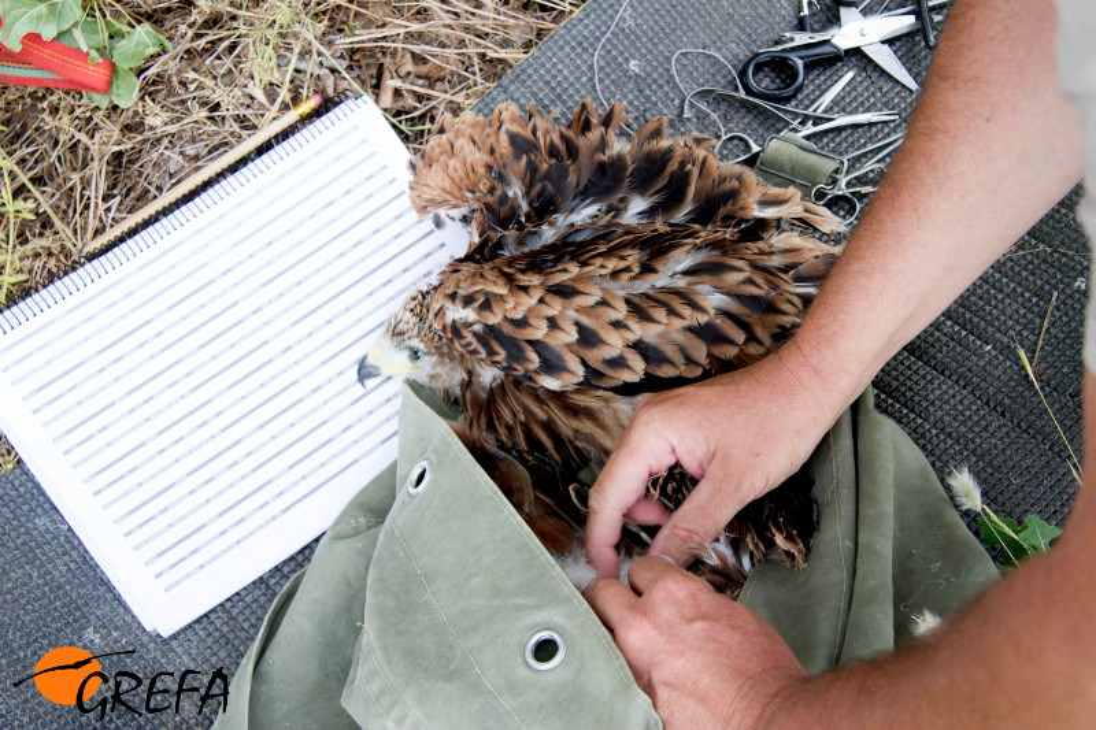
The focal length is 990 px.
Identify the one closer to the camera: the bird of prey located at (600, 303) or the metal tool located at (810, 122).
bird of prey
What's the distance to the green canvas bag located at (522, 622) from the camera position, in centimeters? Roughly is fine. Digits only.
46
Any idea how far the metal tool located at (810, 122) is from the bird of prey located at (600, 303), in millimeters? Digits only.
270
